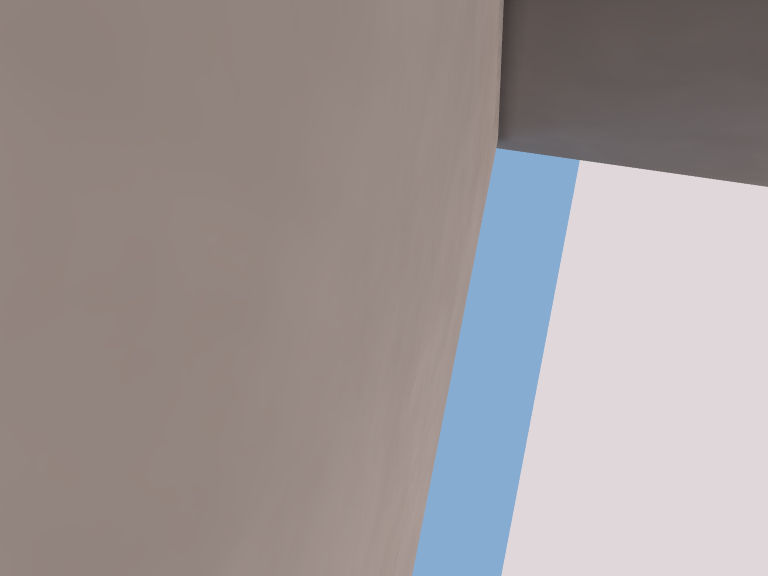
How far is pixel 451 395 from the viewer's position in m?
2.379

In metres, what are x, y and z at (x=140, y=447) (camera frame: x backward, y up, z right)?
(-0.164, -0.044, -0.067)

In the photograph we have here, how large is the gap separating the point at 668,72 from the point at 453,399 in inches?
59.67

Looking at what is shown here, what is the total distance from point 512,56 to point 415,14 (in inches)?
36.44

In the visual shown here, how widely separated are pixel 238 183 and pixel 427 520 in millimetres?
2373

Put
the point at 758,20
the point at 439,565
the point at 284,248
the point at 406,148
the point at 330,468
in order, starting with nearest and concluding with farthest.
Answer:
1. the point at 284,248
2. the point at 330,468
3. the point at 406,148
4. the point at 758,20
5. the point at 439,565

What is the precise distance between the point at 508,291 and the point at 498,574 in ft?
3.592

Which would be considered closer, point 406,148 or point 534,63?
point 406,148

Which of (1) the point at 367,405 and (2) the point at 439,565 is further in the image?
(2) the point at 439,565

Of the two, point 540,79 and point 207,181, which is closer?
point 207,181

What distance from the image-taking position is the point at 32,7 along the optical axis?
0.103 m

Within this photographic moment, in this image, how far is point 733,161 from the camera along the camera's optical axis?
5.092ft

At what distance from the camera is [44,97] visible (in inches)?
4.30

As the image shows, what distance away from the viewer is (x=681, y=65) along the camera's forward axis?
113.2cm

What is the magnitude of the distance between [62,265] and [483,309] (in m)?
2.315

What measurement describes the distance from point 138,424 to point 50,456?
32 millimetres

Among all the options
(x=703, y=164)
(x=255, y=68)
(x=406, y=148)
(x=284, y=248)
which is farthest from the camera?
(x=703, y=164)

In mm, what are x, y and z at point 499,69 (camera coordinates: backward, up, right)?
(-1258, 463, 245)

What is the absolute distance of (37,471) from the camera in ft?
0.414

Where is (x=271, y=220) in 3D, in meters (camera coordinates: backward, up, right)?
(-0.223, 0.025, -0.042)

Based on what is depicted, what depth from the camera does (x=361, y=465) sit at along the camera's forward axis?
20.38 inches

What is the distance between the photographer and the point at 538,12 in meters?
1.053

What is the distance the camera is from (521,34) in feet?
3.734
